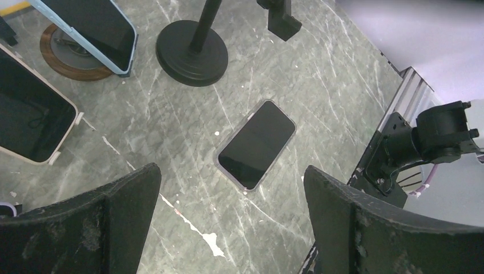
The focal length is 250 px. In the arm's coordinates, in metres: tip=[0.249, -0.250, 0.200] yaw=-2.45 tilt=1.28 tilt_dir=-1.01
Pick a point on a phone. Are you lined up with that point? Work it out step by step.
Phone: at (251, 151)
Where the gripper would land if lowered vertically: (177, 201)
Error right in the image ≈ 0.097 m
Error up in the image ≈ 0.077 m
Image right, in the arm's axes = (cos(yaw), sin(yaw)) = (cos(-2.45), sin(-2.45)) = (-0.770, -0.638)
Image up, in the arm's axes = (-sin(yaw), cos(yaw)) = (0.638, -0.770)
Move = error right × image right + error up × image up = 0.097 × (-0.770, -0.638) + 0.077 × (0.638, -0.770) = (-0.026, -0.121) m
Goal = tip + move = (0.249, -0.250) + (-0.026, -0.121) = (0.223, -0.371) m
Distance to move = √((-0.026)² + (-0.121)²) = 0.124 m
Lined up (within 0.02 m)? 0.124 ≥ 0.02, so no
